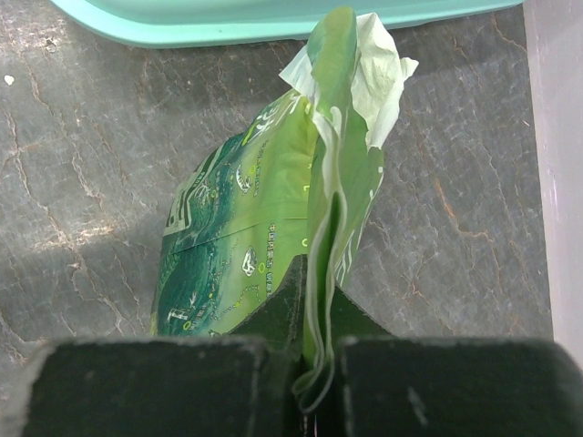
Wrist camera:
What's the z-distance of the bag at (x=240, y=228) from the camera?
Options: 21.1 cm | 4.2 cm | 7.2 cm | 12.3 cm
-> 21.1 cm
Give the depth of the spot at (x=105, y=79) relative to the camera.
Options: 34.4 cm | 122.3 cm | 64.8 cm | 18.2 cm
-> 34.4 cm
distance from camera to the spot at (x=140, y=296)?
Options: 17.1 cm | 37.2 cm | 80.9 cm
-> 37.2 cm
